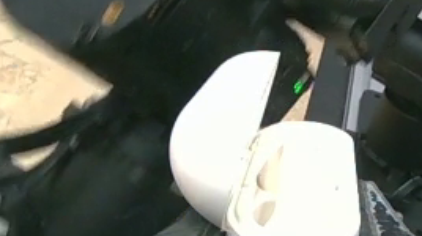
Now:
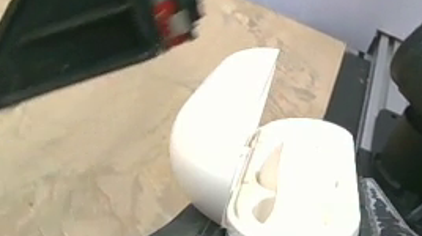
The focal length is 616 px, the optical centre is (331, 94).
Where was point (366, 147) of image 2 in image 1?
[352, 128]
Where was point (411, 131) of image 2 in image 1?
[393, 109]
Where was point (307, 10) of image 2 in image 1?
out of view
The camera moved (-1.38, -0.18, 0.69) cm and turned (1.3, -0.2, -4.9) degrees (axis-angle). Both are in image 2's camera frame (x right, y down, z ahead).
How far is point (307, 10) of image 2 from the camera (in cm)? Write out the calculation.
In image 1: out of view, so can't triangulate
Estimated depth ~ 77.1 cm
